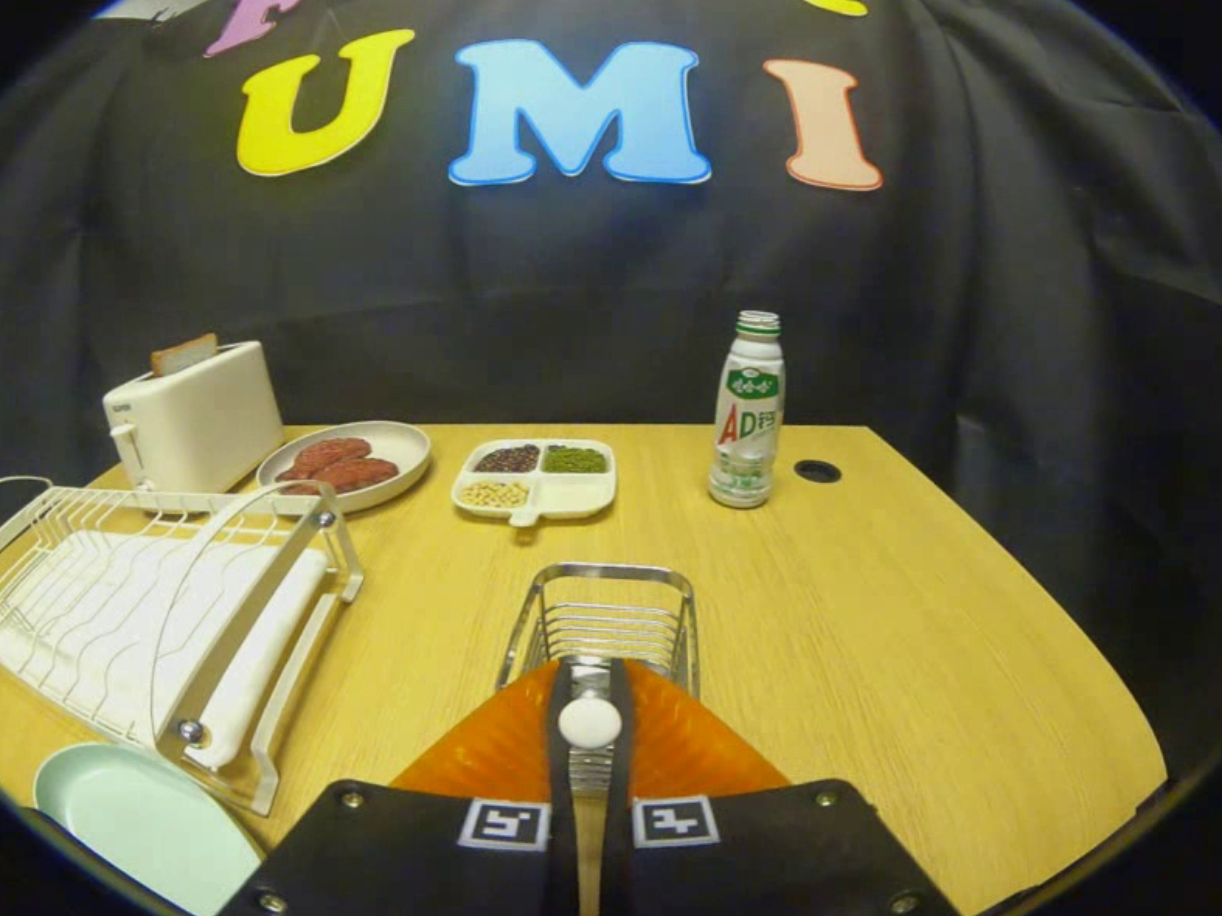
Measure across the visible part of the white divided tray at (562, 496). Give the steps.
True span ≈ 16.7 cm
Edges: (454, 482), (617, 482)
Span in pixels = 617 − 454 = 163 px
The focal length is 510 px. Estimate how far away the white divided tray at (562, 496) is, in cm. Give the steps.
Distance = focal length × true span ÷ span in pixels = 510 × 16.7 ÷ 163 = 52.3 cm
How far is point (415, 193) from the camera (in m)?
0.56
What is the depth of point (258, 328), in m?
0.61
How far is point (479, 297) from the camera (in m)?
0.63
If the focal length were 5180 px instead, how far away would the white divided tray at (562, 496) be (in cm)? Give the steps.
Distance = focal length × true span ÷ span in pixels = 5180 × 16.7 ÷ 163 = 530.7 cm
